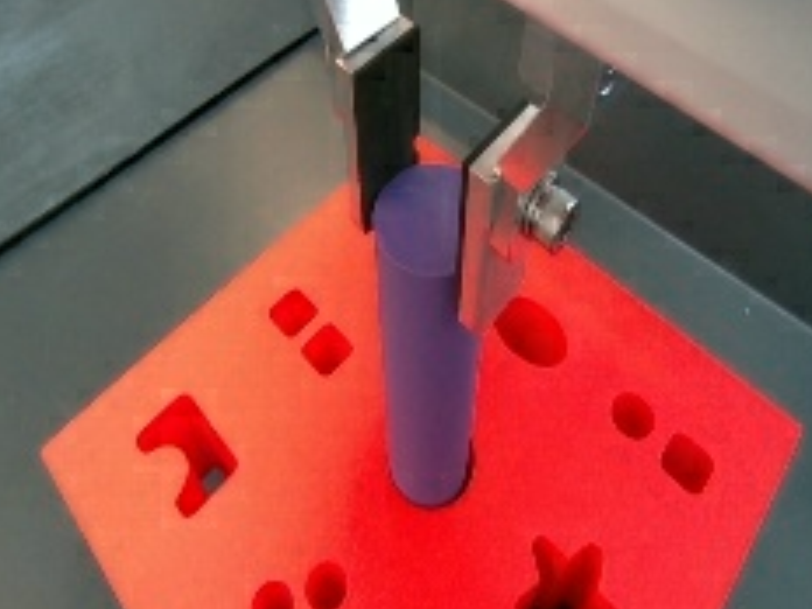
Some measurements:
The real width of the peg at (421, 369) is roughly 2.6 cm.
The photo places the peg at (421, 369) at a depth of 15.9 cm.
